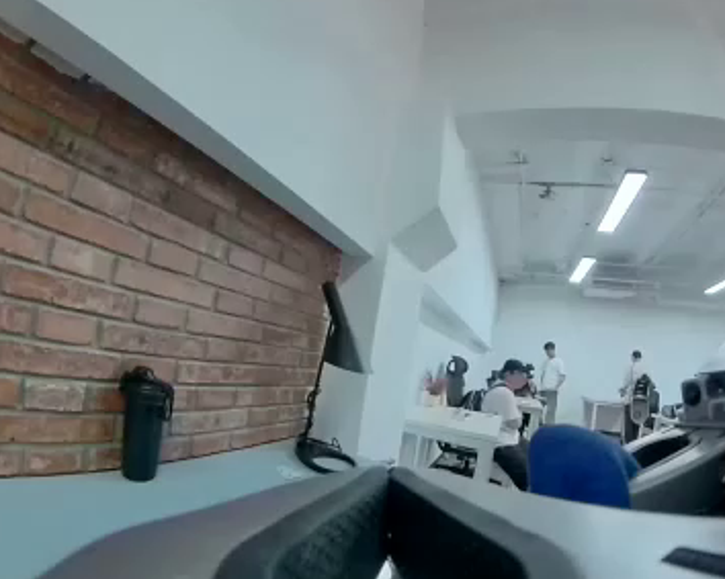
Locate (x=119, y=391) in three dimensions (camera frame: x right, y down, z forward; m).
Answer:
(-0.475, 0.190, 0.506)

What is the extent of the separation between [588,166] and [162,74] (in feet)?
11.518

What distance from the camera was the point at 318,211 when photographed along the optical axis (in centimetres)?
82.6

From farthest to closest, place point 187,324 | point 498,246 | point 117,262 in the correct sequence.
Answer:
point 498,246 > point 187,324 > point 117,262

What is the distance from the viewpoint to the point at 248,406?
79.9 centimetres

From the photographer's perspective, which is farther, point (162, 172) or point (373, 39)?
point (373, 39)

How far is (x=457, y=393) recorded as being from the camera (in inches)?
104.79

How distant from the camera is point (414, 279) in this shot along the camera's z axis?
133.5cm

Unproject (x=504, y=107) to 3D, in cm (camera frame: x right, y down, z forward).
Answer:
(60.6, -81.3, 117.5)

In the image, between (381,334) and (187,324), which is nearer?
(187,324)

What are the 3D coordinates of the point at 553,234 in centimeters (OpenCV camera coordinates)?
(275.8, -84.2, 398.4)

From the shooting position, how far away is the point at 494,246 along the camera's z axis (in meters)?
4.706

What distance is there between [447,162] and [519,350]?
4344 mm

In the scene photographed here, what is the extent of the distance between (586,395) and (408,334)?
4.507m

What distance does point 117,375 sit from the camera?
50.5cm

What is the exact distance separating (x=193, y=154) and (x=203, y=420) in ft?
2.018

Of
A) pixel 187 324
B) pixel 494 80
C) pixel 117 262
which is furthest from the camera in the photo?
pixel 494 80

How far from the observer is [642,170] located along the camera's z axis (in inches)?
83.13

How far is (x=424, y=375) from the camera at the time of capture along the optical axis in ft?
7.667

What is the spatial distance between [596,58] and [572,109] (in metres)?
0.370

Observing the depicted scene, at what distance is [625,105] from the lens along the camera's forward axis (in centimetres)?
90.3

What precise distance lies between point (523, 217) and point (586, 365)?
2607 millimetres

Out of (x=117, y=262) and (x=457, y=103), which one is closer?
(x=117, y=262)
